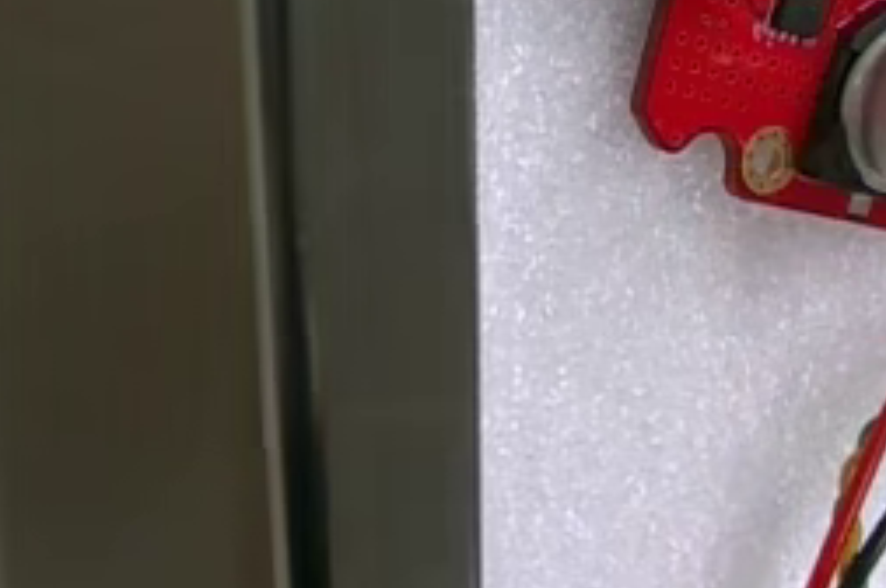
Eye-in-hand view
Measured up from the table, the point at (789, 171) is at 0.00 m.
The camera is 0.09 m above the table.
